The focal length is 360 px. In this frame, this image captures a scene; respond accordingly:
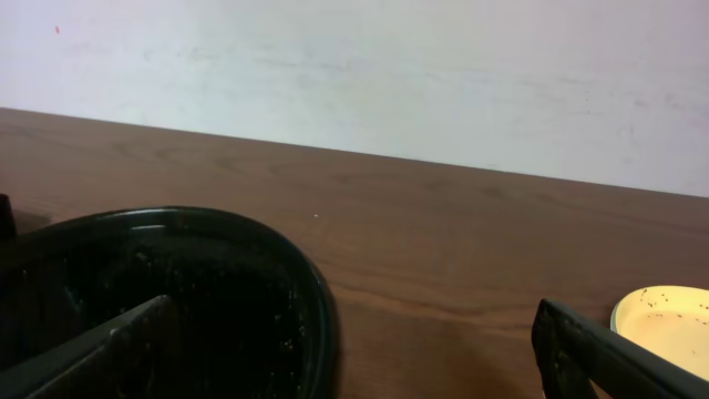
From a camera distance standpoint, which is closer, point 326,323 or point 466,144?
point 326,323

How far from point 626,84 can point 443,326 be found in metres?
0.43

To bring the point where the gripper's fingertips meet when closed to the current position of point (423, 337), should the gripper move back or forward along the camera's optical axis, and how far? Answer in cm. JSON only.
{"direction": "forward", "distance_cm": 20.5}

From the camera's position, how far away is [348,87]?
0.57 meters

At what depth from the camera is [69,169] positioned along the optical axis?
0.53m

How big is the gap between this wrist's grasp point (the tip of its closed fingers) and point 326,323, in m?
0.21

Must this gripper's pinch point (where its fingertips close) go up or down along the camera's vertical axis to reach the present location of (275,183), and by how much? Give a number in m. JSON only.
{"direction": "up", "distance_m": 0.056}

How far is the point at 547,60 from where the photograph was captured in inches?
19.31

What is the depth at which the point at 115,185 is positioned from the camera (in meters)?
0.49

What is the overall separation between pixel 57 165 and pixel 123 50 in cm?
23.3

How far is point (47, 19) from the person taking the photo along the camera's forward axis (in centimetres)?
63.3

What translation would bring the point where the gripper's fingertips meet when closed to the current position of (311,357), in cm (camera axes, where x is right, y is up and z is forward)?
(-2.9, -8.3, 16.9)

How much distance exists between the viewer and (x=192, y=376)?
25.4cm

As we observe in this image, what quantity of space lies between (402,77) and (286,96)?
7.67 inches

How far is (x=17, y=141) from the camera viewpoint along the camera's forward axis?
61.0 centimetres

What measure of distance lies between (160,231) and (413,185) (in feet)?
1.10

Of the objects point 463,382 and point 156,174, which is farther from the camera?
point 156,174

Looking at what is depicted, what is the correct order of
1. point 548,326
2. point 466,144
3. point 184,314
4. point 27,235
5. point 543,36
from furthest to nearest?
point 466,144, point 543,36, point 27,235, point 184,314, point 548,326

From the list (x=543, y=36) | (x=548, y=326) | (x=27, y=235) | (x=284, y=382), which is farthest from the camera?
(x=543, y=36)

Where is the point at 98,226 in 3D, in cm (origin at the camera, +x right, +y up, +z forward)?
(-27.2, -3.1, 38.2)

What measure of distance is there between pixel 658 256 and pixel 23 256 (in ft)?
2.21

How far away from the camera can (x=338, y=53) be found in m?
0.55

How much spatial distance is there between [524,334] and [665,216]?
13.61 inches

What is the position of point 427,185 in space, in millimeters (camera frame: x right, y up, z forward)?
(112, 18, 533)

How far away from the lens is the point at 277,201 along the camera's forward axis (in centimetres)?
47.7

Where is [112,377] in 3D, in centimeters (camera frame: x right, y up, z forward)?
(-4.9, -3.6, 7.2)

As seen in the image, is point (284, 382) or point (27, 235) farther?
point (27, 235)
